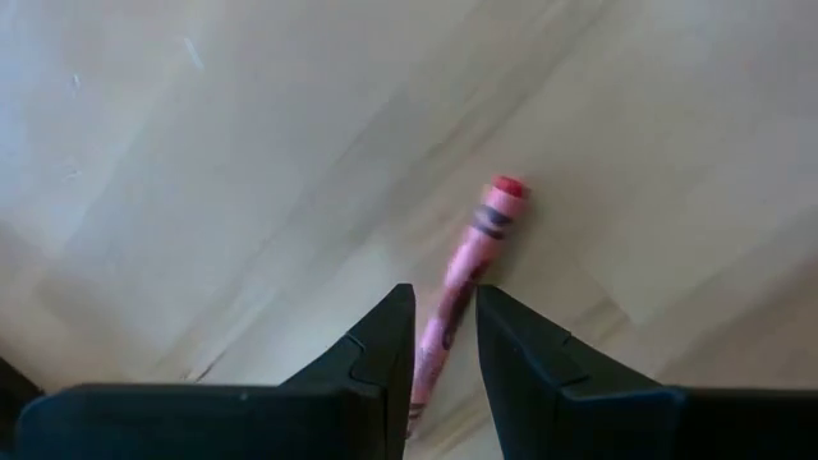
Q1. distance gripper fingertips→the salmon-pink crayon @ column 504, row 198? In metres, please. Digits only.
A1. 0.031

